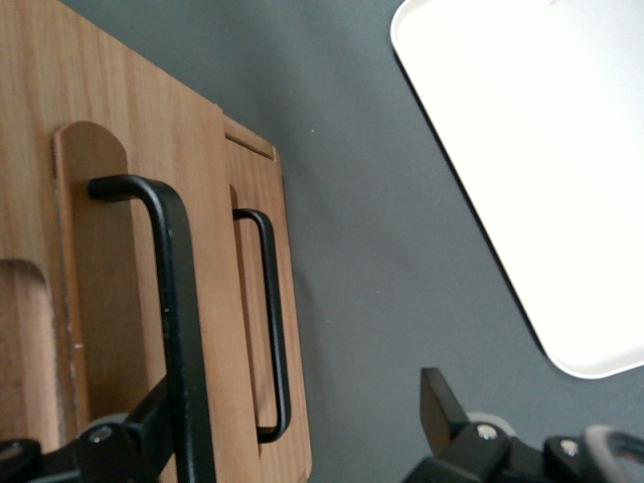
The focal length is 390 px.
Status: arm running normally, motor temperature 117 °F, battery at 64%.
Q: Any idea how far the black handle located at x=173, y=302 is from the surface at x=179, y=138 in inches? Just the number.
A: 4.9
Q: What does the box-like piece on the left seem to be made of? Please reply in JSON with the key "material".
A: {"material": "wood"}
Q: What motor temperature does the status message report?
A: 117 °F
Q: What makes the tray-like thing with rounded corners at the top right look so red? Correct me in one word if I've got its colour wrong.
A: White
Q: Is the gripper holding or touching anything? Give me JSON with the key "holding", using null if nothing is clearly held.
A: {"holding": null}
